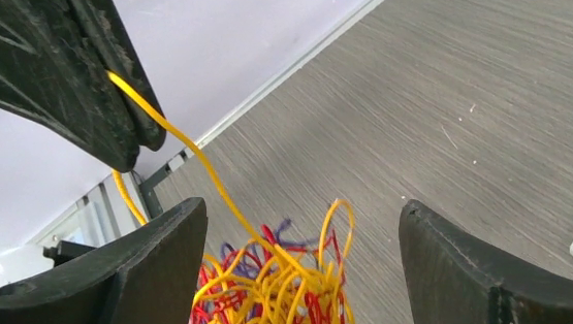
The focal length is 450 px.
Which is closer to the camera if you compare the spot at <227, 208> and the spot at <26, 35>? The spot at <26, 35>.
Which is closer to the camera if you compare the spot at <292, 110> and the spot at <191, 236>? The spot at <191, 236>.
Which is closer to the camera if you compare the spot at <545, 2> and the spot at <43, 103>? The spot at <43, 103>.
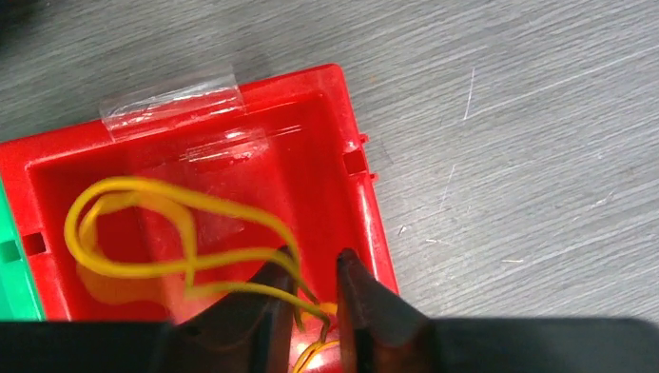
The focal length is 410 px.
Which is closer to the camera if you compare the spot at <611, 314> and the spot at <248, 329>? The spot at <248, 329>.
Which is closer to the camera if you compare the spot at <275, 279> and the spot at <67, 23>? The spot at <275, 279>.
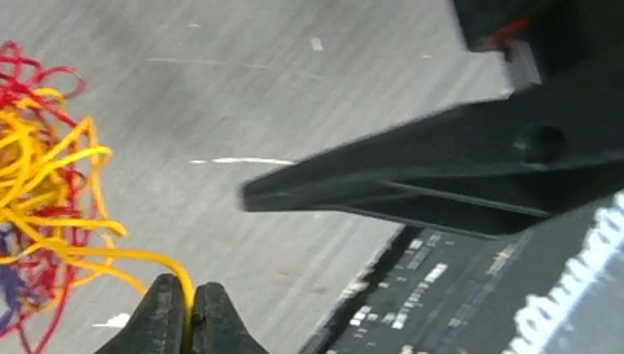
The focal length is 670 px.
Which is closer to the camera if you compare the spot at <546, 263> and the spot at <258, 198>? The spot at <258, 198>.
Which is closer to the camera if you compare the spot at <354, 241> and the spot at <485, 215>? The spot at <485, 215>.
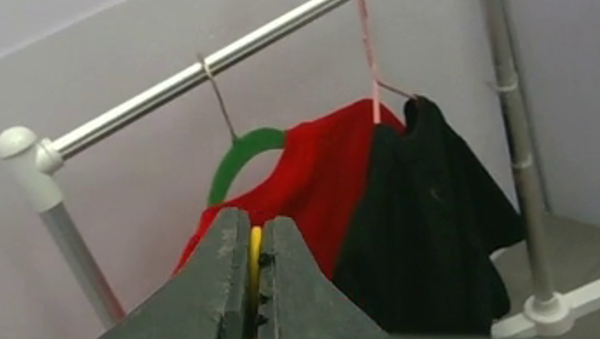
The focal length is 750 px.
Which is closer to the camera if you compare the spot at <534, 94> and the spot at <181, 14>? The spot at <181, 14>.
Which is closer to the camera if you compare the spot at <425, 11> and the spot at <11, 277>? The spot at <11, 277>.
